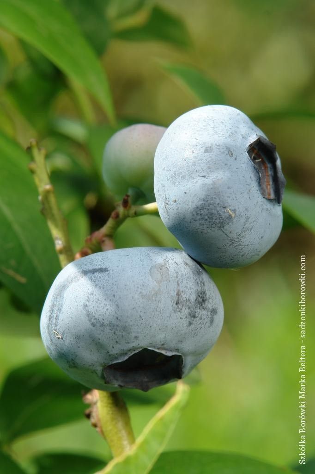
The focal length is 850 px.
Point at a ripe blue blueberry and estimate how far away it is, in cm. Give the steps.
Location: (131, 317)
Edge pixels: (40, 330), (221, 304)
Size in pixels = √((221 − 40)² + (330 − 304)²) = 183 px
True size ≈ 1.7 cm
Distance = focal length × true size ÷ size in pixels = 850 × 1.7 ÷ 183 = 7.9 cm
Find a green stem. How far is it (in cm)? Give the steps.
Location: (63, 249)
Edge pixels: (33, 140), (124, 450)
Size in pixels = √((124 − 33)² + (450 − 140)²) = 323 px
True size ≈ 3.3 cm
Distance = focal length × true size ÷ size in pixels = 850 × 3.3 ÷ 323 = 8.7 cm
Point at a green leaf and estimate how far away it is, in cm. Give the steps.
Location: (159, 29)
Edge pixels: (114, 34), (186, 29)
Size in pixels = √((186 − 114)² + (34 − 29)²) = 72 px
True size ≈ 1.4 cm
Distance = focal length × true size ÷ size in pixels = 850 × 1.4 ÷ 72 = 16.5 cm
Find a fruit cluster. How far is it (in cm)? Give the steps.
Location: (156, 283)
Edge pixels: (87, 385), (246, 117)
Size in pixels = √((246 − 87)² + (385 − 117)²) = 312 px
True size ≈ 2.9 cm
Distance = focal length × true size ÷ size in pixels = 850 × 2.9 ÷ 312 = 7.9 cm
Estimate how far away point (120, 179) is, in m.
0.092
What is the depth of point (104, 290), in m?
0.076
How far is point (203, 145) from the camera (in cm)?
7.7
